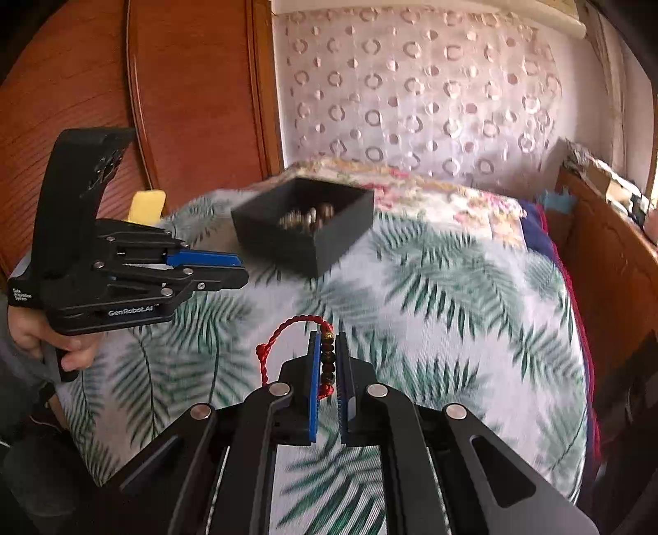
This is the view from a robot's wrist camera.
The span of the box seen at x=309, y=255 from edge to edge is 154 mm.
Of the box seen at x=309, y=255 and the wooden wardrobe seen at x=222, y=93, the lower depth value goes to the box.
A straight line from the wooden wardrobe seen at x=222, y=93 to the box seen at x=309, y=255 would be 1173 mm long.
